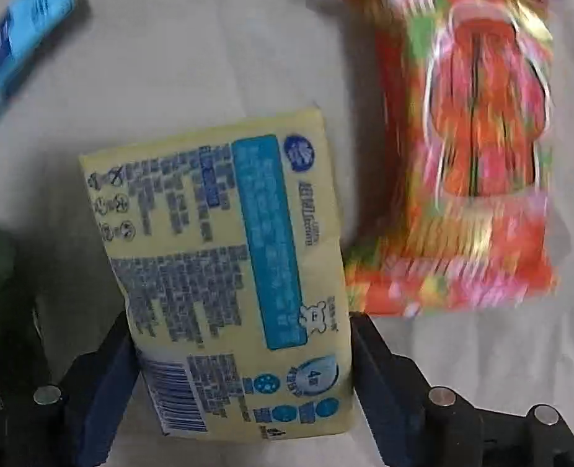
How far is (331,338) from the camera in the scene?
0.292 ft

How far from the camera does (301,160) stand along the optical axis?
0.076m

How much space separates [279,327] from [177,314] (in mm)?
24

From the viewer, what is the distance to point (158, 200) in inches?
3.05

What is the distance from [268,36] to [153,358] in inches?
3.69

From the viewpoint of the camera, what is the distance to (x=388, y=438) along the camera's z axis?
0.244 ft

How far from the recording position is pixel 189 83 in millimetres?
102

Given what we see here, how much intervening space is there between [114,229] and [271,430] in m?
0.069

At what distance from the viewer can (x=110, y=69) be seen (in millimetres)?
100

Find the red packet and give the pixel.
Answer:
[463, 135]

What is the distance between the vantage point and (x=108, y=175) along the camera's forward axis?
76mm

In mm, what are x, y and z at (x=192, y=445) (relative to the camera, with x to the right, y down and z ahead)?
(-30, 71, 111)

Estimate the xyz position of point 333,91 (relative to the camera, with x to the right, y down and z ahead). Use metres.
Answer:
(0.014, -0.040, 0.103)

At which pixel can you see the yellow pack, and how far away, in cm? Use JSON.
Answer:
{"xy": [228, 271], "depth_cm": 8.3}

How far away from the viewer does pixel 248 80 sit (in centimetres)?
10.2

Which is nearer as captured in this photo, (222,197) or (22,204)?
(222,197)

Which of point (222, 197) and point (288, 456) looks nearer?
point (222, 197)

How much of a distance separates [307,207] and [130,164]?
39 mm
